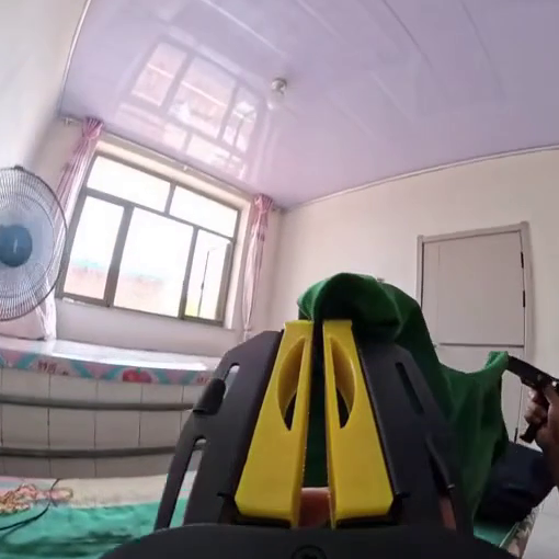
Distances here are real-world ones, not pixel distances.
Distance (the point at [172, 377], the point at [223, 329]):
3.64 meters.
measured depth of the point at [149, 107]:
4.13 meters.
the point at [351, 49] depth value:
2.93 meters.
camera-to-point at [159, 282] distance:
5.32 meters.
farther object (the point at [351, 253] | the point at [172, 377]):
The point at [351, 253].
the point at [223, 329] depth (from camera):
5.95 meters.
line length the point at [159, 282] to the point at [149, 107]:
2.86 meters.
